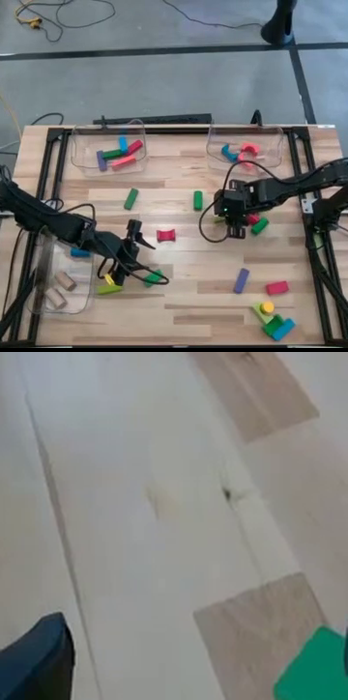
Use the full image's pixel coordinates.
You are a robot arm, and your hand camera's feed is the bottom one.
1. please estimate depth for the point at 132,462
~276 mm.
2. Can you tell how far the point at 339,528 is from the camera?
~232 mm.
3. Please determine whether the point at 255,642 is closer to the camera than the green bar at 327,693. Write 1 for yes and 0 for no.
0
